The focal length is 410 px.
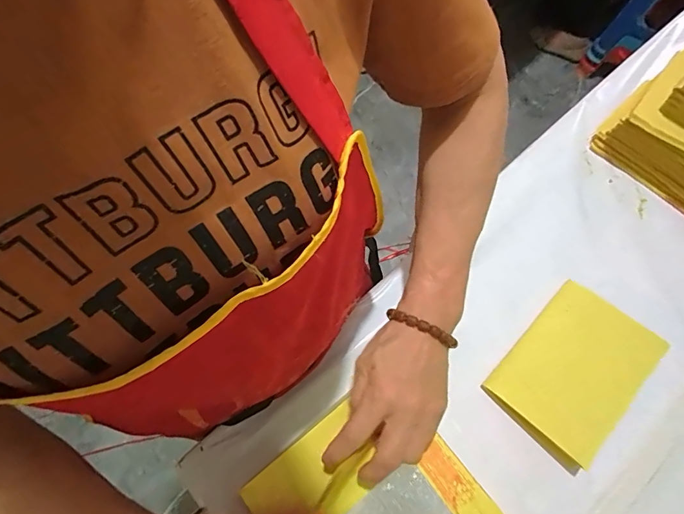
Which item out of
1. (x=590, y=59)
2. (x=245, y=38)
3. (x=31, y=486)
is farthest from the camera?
(x=590, y=59)

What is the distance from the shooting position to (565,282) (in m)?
0.458

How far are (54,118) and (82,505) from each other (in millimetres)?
284

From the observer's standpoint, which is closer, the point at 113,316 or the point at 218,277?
the point at 113,316

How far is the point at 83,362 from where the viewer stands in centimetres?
17.0

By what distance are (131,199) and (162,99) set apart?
0.123 feet

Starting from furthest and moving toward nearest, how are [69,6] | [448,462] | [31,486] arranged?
[448,462] → [31,486] → [69,6]

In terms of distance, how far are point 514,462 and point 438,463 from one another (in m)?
0.121

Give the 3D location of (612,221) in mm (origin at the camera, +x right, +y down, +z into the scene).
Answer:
(328, -43, 493)

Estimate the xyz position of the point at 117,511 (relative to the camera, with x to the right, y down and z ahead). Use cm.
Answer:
(-16.3, 18.5, 29.3)

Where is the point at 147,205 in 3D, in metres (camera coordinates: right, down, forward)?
(-0.074, -0.019, 0.157)

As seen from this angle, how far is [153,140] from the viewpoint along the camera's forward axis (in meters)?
0.150

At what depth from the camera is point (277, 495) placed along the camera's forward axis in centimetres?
32.3

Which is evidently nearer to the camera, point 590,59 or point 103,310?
point 103,310

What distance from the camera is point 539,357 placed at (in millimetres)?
422

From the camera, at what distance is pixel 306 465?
0.342m

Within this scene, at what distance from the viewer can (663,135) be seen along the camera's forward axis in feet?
1.513

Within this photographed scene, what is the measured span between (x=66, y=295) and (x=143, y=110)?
0.075m

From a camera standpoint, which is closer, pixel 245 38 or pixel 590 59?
pixel 245 38

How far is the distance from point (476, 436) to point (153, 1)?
43.8 cm

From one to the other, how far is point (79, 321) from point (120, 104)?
0.275ft

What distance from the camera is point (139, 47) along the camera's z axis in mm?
135

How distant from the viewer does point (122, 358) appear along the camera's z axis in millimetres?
180
